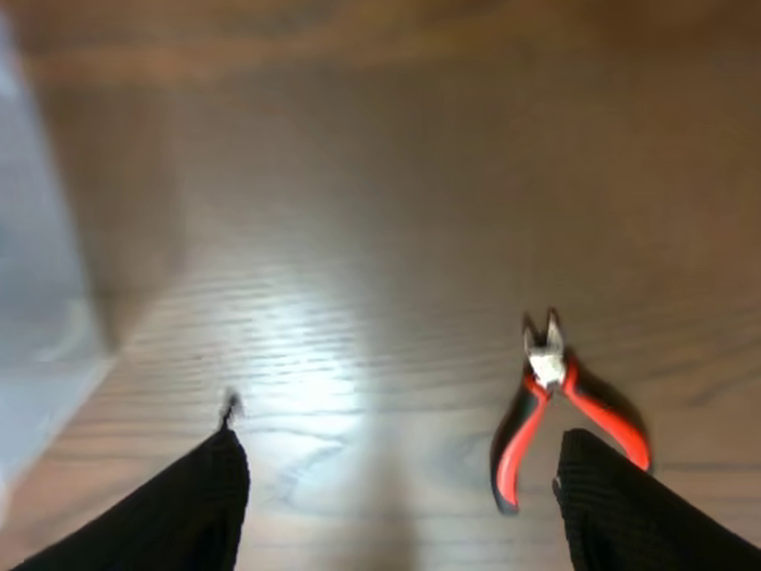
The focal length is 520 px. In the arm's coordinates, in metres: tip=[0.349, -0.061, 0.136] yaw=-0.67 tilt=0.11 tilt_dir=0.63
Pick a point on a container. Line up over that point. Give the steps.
Container: pixel (3, 359)
Spot straight below the gripper: (392, 258)
Offset right in the picture: about -0.190 m
Offset up in the picture: about -0.052 m
Picture right, in the arm's axes = (cos(yaw), sin(yaw)) = (cos(-0.67), sin(-0.67)) = (0.784, -0.621)
Picture up, in the arm's axes = (-sin(yaw), cos(yaw)) = (0.621, 0.784)
Move = offset right * picture right + offset up * picture up = -0.190 * (0.784, -0.621) + (-0.052) * (0.621, 0.784) = (-0.181, 0.077) m
New position = tip + move = (0.349, -0.061) + (-0.181, 0.077) = (0.168, 0.016) m
Length of the move = sqrt((-0.181)^2 + 0.077^2) = 0.197 m
Lined up to begin with (within 0.02 m)? 0.197 >= 0.02, so no
